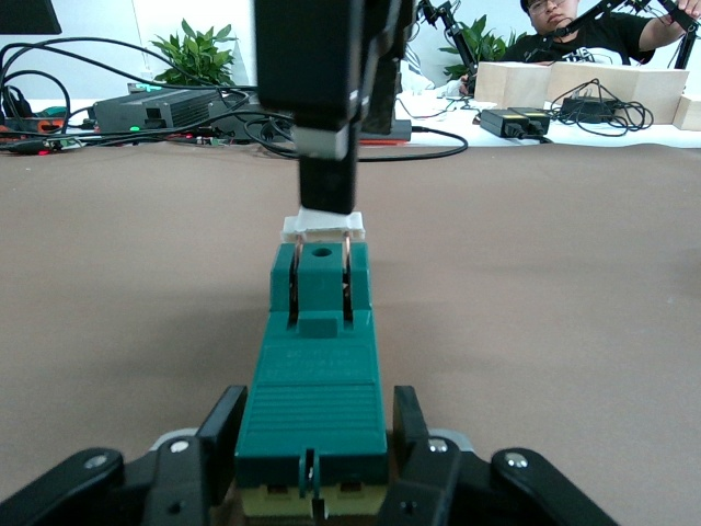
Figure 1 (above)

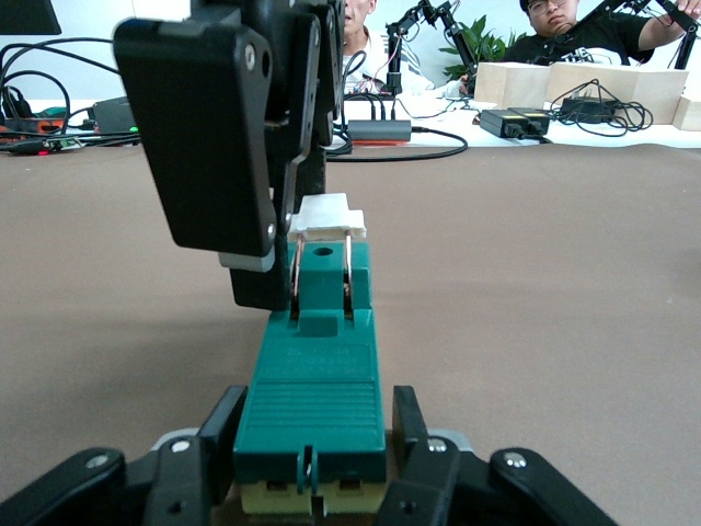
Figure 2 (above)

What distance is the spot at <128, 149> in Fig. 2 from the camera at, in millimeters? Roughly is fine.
581 mm.
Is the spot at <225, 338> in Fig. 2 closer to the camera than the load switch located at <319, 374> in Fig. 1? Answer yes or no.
No.
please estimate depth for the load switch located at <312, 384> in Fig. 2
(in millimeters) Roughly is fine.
137 mm.
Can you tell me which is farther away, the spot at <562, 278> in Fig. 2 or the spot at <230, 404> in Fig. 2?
The spot at <562, 278> in Fig. 2.
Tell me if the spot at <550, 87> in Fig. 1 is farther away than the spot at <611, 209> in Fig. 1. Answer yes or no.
Yes.
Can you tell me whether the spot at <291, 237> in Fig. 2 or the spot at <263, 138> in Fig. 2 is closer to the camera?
The spot at <263, 138> in Fig. 2.
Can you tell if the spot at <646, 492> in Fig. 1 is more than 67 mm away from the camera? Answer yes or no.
Yes.
